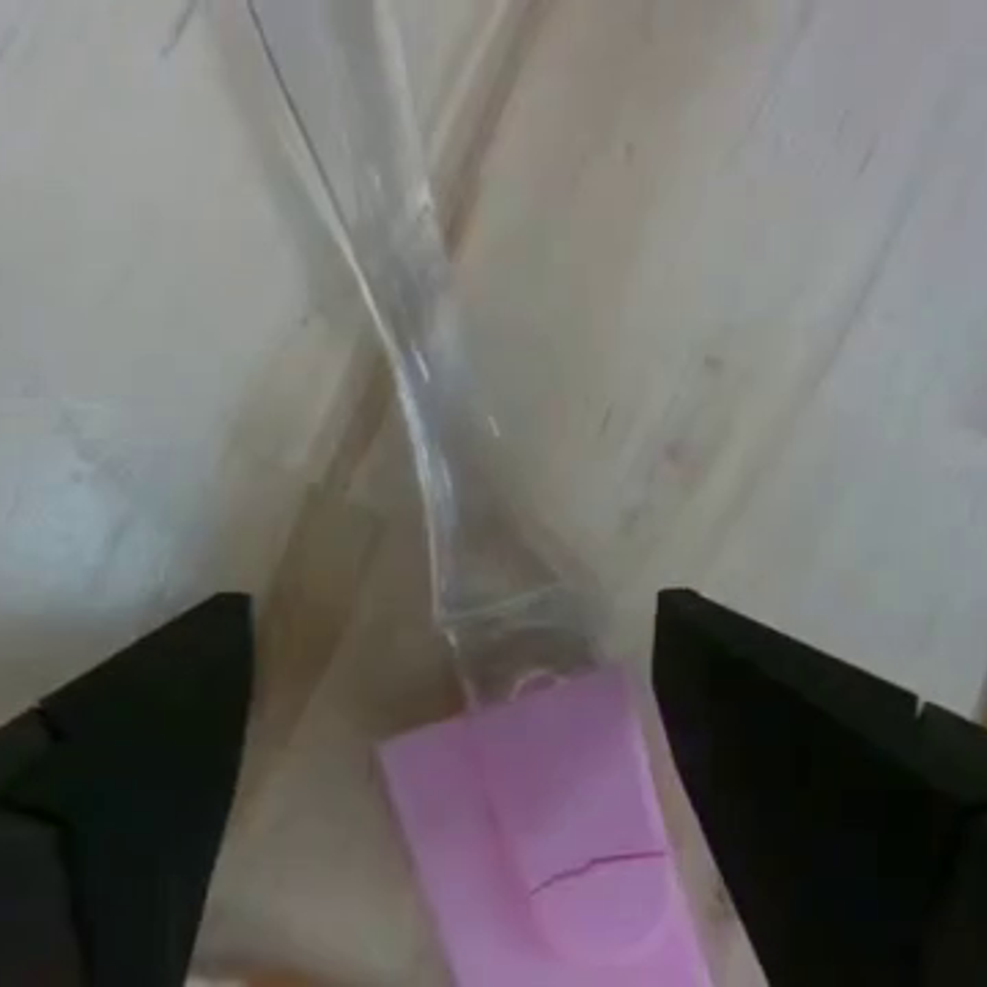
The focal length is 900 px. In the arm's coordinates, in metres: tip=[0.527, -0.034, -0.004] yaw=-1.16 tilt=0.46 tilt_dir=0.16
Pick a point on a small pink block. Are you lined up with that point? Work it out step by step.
Small pink block: at (546, 826)
Spot straight below the gripper: (461, 640)
Error right in the image ≈ 0.011 m
Error up in the image ≈ -0.024 m
Image right, in the arm's axes = (cos(yaw), sin(yaw)) = (cos(-1.16), sin(-1.16)) = (0.399, -0.917)
Image up, in the arm's axes = (-sin(yaw), cos(yaw)) = (0.917, 0.399)
Move = error right × image right + error up × image up = 0.011 × (0.399, -0.917) + (-0.024) × (0.917, 0.399) = (-0.018, -0.020) m
Target = tip + move = (0.527, -0.034) + (-0.018, -0.020) = (0.509, -0.054) m
Distance to move = √((-0.018)² + (-0.020)²) = 0.027 m
Lined up (within 0.02 m)? 0.027 ≥ 0.02, so no
